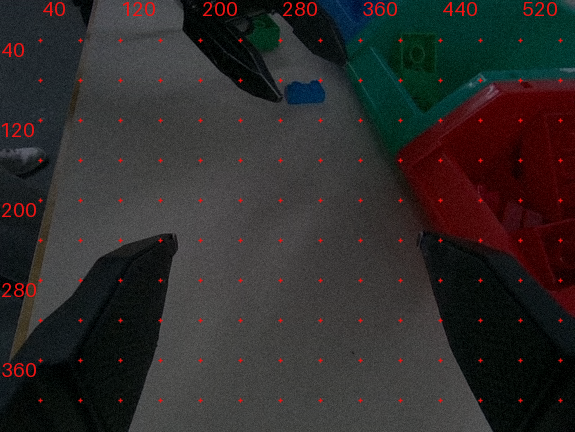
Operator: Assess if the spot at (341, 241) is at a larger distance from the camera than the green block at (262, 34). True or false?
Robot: false
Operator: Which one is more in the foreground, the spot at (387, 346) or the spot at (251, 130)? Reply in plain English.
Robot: The spot at (387, 346) is closest.
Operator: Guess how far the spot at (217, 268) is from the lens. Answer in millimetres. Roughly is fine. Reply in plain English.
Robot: Maybe 197 millimetres.
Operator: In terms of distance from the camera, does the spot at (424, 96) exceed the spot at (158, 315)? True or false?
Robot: true
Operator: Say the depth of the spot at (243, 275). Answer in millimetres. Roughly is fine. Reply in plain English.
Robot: It's 196 millimetres away.
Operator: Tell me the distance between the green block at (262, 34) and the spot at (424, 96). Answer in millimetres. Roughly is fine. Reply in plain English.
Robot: I get 153 millimetres.
